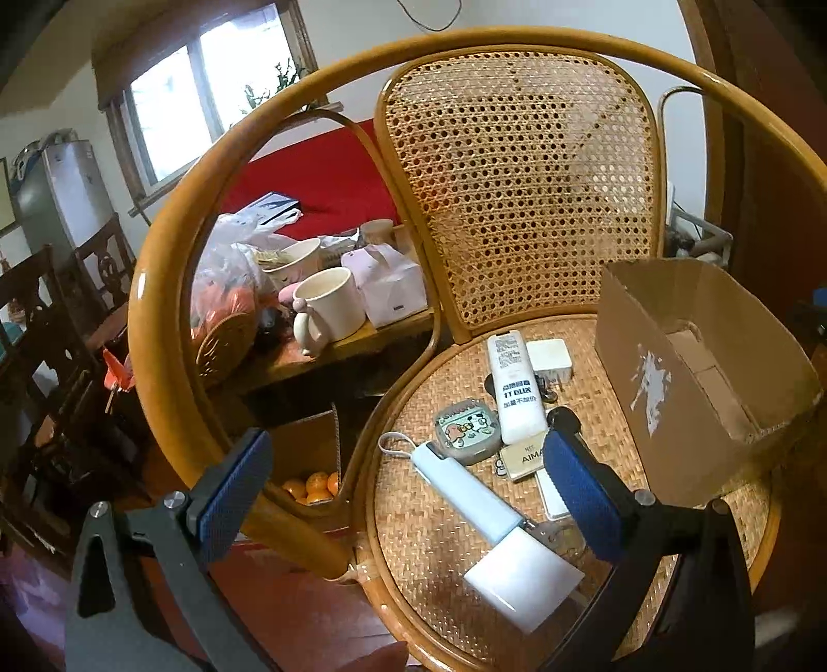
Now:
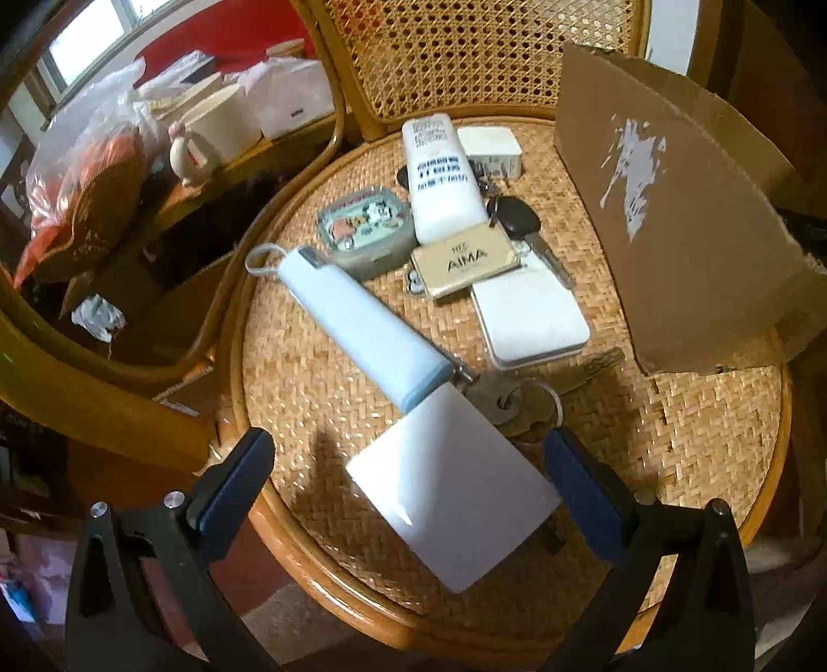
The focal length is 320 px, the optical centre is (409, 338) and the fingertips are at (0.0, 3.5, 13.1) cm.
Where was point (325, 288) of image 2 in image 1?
[447, 473]
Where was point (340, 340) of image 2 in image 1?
[455, 504]
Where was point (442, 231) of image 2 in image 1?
[519, 436]
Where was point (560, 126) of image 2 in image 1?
[600, 330]
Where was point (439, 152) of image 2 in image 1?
[516, 375]
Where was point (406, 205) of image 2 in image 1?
[494, 414]
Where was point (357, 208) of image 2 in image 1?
[464, 417]
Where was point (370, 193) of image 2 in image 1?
[471, 405]
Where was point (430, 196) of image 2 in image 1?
[512, 412]
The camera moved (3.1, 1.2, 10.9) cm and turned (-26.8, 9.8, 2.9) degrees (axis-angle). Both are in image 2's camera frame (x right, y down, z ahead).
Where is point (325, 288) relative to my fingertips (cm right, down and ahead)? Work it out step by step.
Match in image 1: (447, 473)
Lens distortion: too large to triangulate
Depth by eye ≈ 15.2 cm
Right of the camera = (x - centre x) * depth / focal length = (325 - 409) * 15.2 / 320 = -4.0 cm
Down from the camera = (y - centre y) * depth / focal length = (288 - 338) * 15.2 / 320 = -2.4 cm
From the fingertips = (right, down, depth) - fingertips = (-4.0, -2.4, 15.2) - (0.0, 3.5, 13.1) = (-4.0, -5.9, 2.1) cm
Would closing now pinch that exact spot? no
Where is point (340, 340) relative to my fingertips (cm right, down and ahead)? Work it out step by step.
Match in image 1: (455, 504)
Lens distortion: too large to triangulate
Depth by eye ≈ 14.1 cm
Right of the camera = (x - centre x) * depth / focal length = (340 - 409) * 14.1 / 320 = -3.0 cm
Down from the camera = (y - centre y) * depth / focal length = (340 - 338) * 14.1 / 320 = 0.1 cm
From the fingertips = (right, down, depth) - fingertips = (-3.0, 0.1, 14.1) - (0.0, 3.5, 13.1) = (-3.0, -3.4, 1.0) cm
Would closing now pinch that exact spot? no
